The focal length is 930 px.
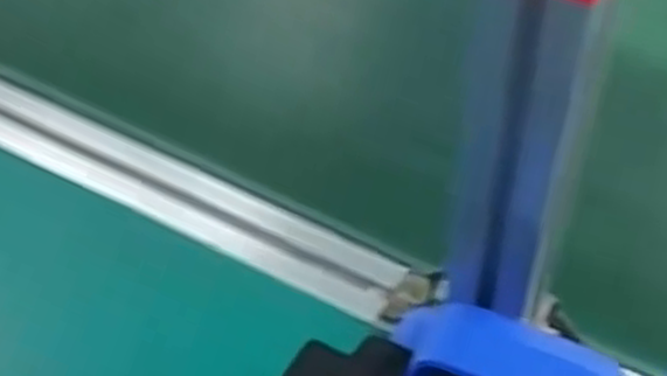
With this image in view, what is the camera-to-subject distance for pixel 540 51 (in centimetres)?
29.7

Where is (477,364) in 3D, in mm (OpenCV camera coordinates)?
(56, 69, 354)

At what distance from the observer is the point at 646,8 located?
0.745 m

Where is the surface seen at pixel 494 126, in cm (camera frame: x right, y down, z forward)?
(5.9, -2.2, 33.2)

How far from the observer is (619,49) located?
76.3 cm

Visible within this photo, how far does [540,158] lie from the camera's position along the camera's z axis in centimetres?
33.5

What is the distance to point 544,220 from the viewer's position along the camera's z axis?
14.34 inches

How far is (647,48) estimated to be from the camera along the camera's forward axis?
755 mm

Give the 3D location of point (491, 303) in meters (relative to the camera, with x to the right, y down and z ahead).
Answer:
(0.072, 0.053, 0.415)

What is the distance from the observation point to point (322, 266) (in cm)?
57.8

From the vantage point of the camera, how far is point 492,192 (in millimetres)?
360

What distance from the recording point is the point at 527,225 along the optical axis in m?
0.369
